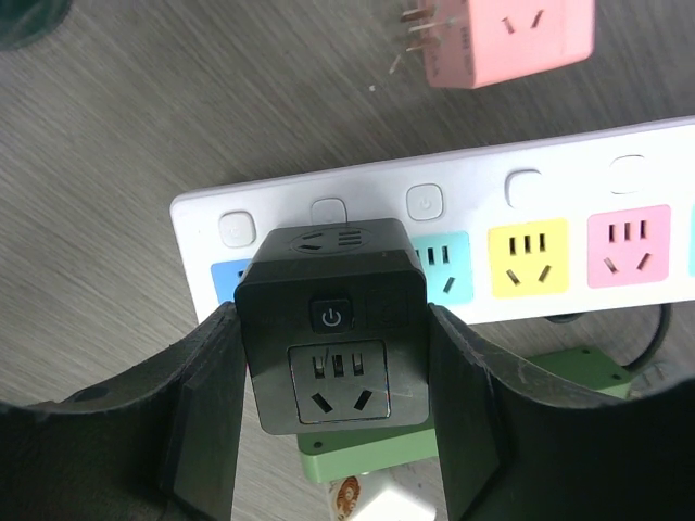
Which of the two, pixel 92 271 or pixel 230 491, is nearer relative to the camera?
pixel 230 491

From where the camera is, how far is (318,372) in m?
0.137

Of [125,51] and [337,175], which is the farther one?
[125,51]

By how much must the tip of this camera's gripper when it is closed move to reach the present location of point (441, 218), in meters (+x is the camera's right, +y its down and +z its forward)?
(0.043, -0.037, 0.034)

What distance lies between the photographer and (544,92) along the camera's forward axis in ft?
0.843

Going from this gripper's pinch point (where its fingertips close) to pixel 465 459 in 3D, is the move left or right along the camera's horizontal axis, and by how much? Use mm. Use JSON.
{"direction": "right", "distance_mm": 31}

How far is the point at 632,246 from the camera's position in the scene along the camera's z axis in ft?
0.603

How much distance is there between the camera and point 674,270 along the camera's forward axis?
18.7 cm

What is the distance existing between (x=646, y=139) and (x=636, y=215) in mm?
31

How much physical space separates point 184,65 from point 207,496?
19.8 centimetres

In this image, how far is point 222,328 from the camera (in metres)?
0.117

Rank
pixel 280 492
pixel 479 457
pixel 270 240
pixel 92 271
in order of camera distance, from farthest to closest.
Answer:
pixel 280 492, pixel 92 271, pixel 270 240, pixel 479 457

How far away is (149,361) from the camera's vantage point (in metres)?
0.093

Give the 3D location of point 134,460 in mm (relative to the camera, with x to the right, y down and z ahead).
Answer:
(-32, 30, 64)

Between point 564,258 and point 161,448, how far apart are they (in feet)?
0.567

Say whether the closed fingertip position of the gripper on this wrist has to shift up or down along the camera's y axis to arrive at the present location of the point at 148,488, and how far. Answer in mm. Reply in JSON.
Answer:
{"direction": "down", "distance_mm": 19}

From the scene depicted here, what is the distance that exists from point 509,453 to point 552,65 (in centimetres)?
18.2

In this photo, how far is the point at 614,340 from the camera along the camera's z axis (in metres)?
0.350

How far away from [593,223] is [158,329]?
0.806 feet

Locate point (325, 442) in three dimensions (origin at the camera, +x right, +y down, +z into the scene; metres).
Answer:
(-0.016, 0.119, 0.283)

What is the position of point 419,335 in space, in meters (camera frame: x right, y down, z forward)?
(0.023, 0.023, 0.135)

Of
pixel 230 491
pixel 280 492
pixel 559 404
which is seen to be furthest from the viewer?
pixel 280 492

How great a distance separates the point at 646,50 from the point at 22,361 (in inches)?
16.77

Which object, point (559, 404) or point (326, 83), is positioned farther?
point (326, 83)

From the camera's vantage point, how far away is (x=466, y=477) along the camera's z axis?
0.100m

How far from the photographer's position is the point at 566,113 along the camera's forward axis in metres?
0.265

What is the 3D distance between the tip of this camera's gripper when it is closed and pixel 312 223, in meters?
0.053
